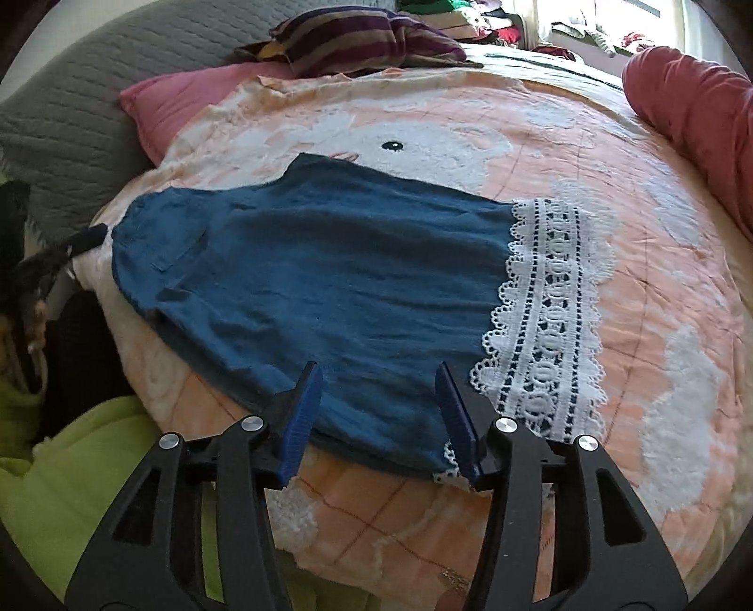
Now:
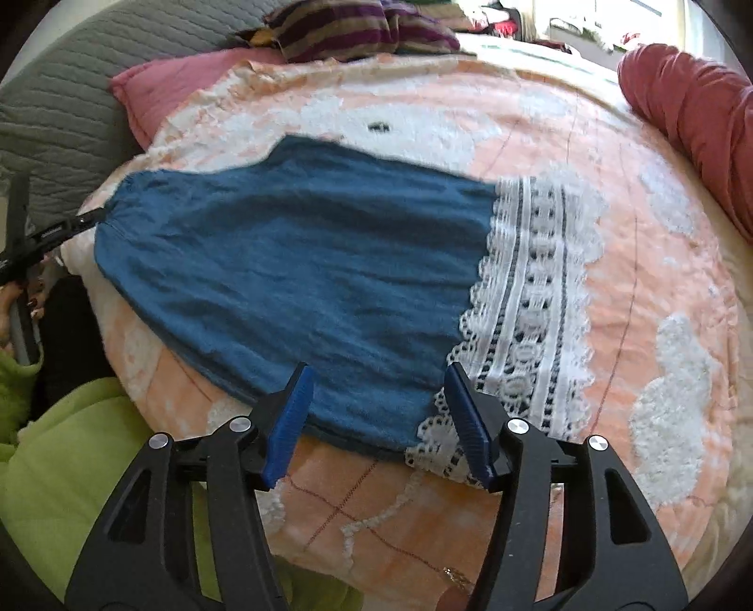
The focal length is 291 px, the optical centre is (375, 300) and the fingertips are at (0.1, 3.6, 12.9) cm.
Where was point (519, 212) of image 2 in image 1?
[535, 236]
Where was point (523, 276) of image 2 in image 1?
[541, 298]
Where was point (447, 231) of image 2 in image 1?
[467, 255]
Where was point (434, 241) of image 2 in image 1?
[455, 266]
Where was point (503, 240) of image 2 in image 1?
[521, 265]
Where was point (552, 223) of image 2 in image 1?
[567, 246]
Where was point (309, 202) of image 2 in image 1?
[330, 224]
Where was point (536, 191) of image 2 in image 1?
[551, 214]
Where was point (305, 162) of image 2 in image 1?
[323, 184]
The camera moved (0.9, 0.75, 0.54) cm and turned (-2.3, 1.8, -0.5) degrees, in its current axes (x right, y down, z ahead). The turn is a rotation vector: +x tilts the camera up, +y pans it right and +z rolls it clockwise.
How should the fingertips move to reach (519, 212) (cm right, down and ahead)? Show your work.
In image 1: (535, 236)
Lens distortion: too large to triangulate
Depth by eye: about 16.9 cm
Right of the camera: about 9.5 cm
Down from the camera: about -5.8 cm
From the fingertips = (right, down, depth) - fingertips = (9.5, -5.8, 16.9) - (0.1, 3.6, 12.9) = (9.4, -9.4, 4.0) cm
Would the fingertips close on that exact spot? no
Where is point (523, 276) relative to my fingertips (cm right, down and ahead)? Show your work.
In image 1: (541, 298)
Lens distortion: too large to triangulate
Depth by eye: about 14.5 cm
Right of the camera: about 8.2 cm
Down from the camera: about -1.3 cm
From the fingertips = (right, down, depth) - fingertips = (8.2, -1.3, 14.5) - (0.1, 3.6, 12.9) = (8.1, -4.9, 1.6) cm
Would the fingertips close on that exact spot? no
